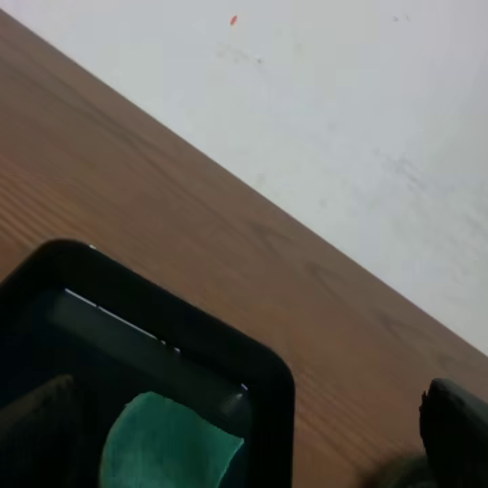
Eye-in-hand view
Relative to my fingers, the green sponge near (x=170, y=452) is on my left.
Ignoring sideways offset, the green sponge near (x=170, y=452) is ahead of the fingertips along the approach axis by 8.4 cm.
